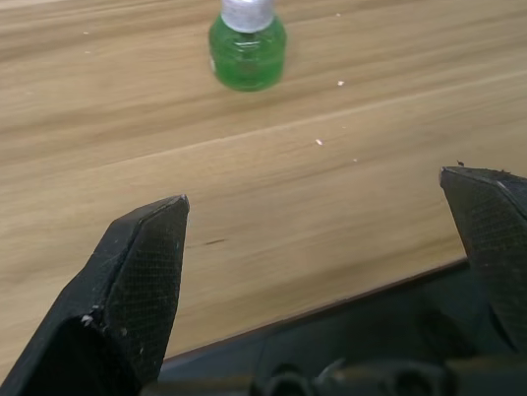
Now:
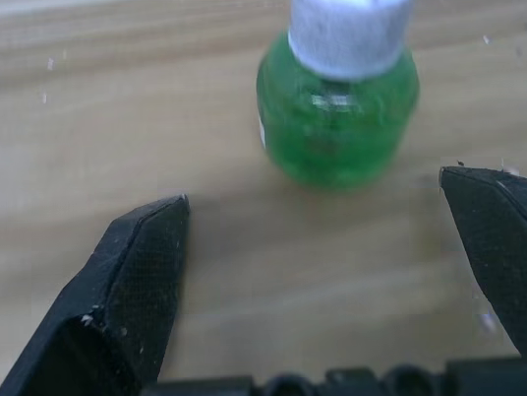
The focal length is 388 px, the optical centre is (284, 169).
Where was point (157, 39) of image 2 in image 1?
[148, 17]
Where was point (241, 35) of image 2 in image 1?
[198, 14]
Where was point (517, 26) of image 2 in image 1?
[357, 6]
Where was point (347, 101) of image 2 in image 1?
[249, 43]
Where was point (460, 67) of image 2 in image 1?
[321, 30]
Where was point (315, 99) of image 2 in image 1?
[236, 43]
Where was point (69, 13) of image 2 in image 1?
[90, 1]
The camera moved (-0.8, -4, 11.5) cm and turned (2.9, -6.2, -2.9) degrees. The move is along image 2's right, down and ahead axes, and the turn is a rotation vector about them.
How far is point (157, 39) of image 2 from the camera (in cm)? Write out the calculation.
Same point in image 1: (148, 17)
Lens distortion: small
Corrected for the turn = (148, 17) rotated by (-2.9, 6.2, 2.9) degrees = (202, 38)
Shift in x = 202 - 157 = 45 px
Pixels from centre = 202 - 284 = -82 px
Depth = (focal length * move right - pixels from centre * move ahead) / shift = (388 * (-0.8) - (-82) * 11.5) / 45 = (-310.4 - (-943)) / 45 = 632.6 / 45 = 14.1 cm
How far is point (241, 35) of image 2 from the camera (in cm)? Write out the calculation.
Same point in image 1: (198, 14)
Lens distortion: small
Corrected for the turn = (198, 14) rotated by (-2.9, 6.2, 2.9) degrees = (249, 36)
Shift in x = 249 - 241 = 8 px, too small to triangulate
Estimated depth ≈ 14.8 cm
